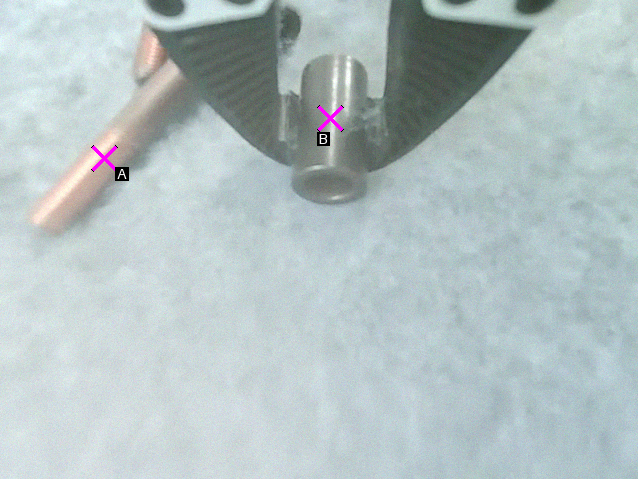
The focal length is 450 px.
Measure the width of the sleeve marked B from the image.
0.017 m
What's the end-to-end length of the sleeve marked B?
0.038 m
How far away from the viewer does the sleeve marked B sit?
0.106 m
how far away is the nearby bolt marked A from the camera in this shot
0.111 m
